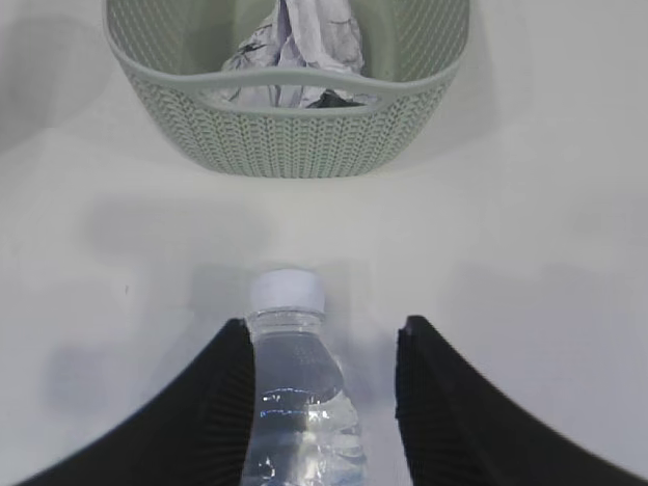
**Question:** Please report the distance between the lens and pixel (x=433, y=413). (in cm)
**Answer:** 9

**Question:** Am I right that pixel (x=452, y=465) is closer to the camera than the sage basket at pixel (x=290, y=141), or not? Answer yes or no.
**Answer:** yes

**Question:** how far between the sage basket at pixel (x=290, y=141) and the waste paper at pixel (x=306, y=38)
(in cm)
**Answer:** 6

